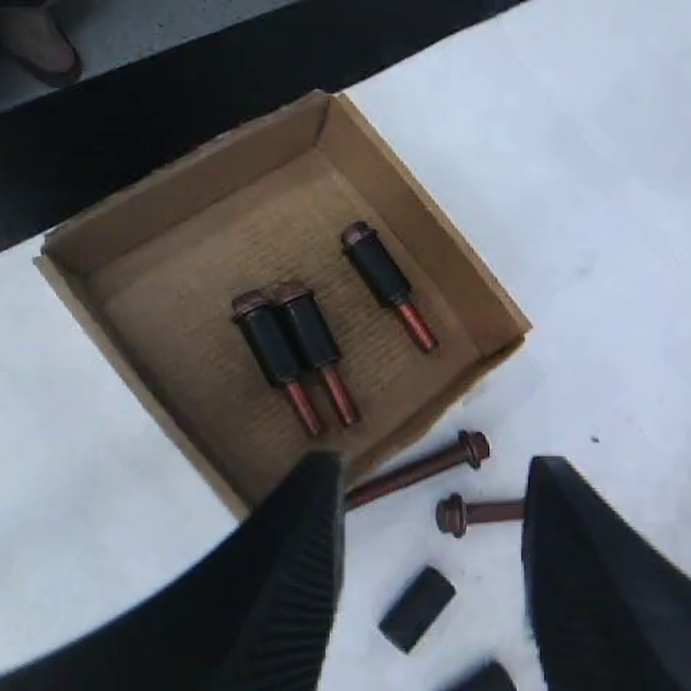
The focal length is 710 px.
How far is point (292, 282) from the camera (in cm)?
33.5
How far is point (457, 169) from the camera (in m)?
0.391
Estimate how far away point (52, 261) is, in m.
0.290
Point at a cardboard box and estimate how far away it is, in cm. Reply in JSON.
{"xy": [246, 215], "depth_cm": 35.1}
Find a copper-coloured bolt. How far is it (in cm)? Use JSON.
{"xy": [471, 449], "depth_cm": 33.2}
